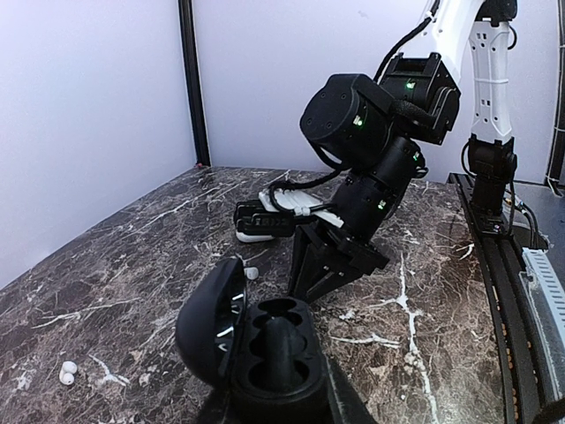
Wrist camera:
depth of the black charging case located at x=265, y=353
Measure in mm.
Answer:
That's 74 mm.
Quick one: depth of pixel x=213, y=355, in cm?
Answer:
The depth is 6 cm.
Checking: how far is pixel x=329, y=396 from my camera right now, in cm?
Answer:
It's 6 cm away.
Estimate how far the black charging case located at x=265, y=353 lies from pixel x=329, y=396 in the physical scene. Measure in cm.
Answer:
My estimate is 2 cm.
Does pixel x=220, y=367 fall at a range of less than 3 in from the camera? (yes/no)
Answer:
Yes
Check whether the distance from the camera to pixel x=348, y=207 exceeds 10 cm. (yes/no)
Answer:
Yes
